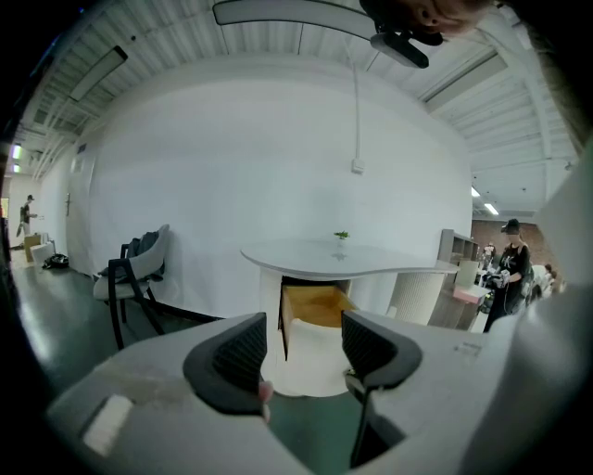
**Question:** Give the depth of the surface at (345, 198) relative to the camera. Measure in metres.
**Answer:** 0.910 m

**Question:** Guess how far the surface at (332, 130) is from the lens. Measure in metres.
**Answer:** 0.842 m

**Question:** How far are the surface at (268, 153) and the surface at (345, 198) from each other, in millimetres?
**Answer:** 598 mm

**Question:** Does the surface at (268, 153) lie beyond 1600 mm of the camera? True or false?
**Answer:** false

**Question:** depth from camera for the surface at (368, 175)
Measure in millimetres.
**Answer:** 911 mm

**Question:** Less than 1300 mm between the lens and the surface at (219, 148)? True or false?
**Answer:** true

